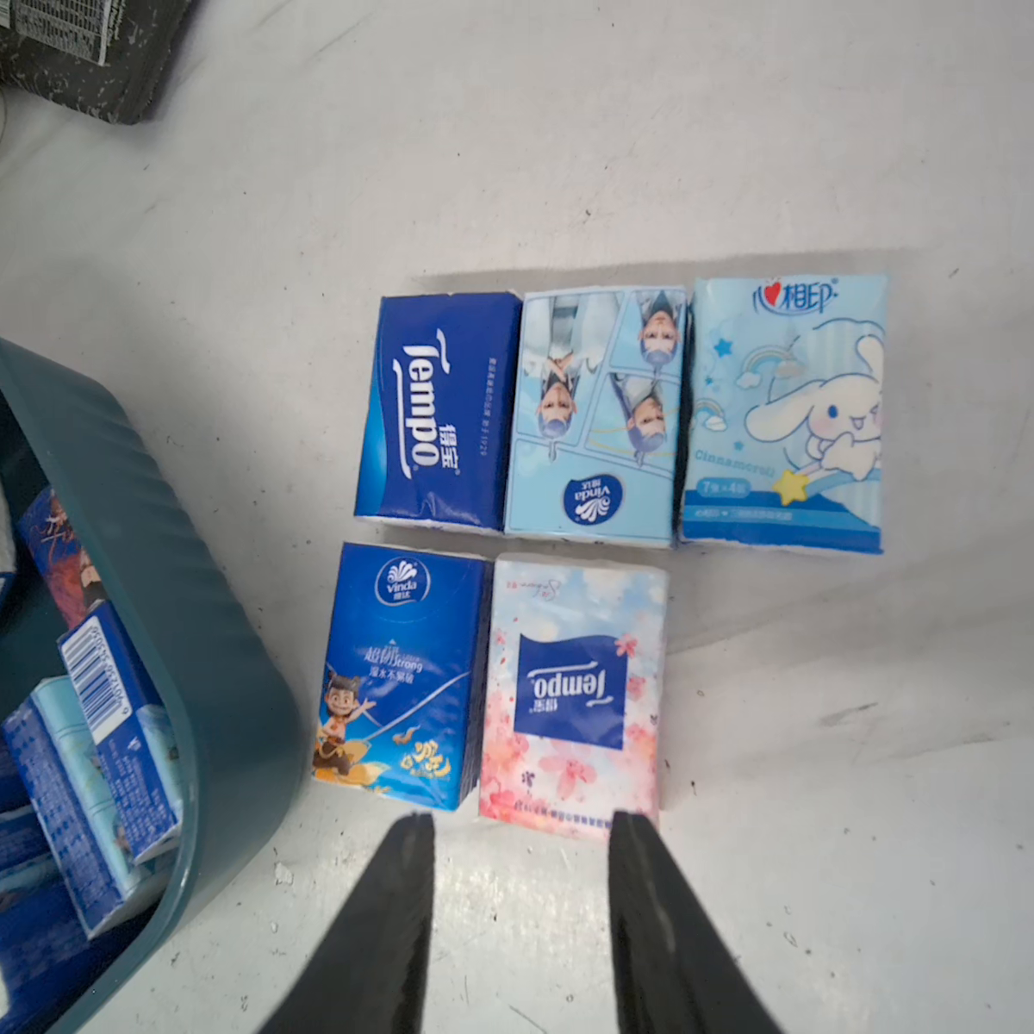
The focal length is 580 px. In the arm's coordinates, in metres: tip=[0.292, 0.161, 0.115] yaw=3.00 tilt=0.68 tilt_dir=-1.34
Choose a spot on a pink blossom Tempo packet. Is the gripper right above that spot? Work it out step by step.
Pink blossom Tempo packet: at (574, 669)
Spot straight below the gripper: (595, 751)
Error right in the image ≈ -0.007 m
Error up in the image ≈ 0.021 m
Image right, in the arm's axes = (cos(yaw), sin(yaw)) = (cos(3.00), sin(3.00)) = (-0.990, 0.141)
Image up, in the arm's axes = (-sin(yaw), cos(yaw)) = (-0.141, -0.990)
Move = error right × image right + error up × image up = -0.007 × (-0.990, 0.141) + 0.021 × (-0.141, -0.990) = (0.004, -0.022) m
New position = tip + move = (0.292, 0.161) + (0.004, -0.022) = (0.296, 0.139) m
Length of the move = √(0.004² + (-0.022)²) = 0.022 m
Lined up (within 0.02 m)? 0.022 ≥ 0.02, so no
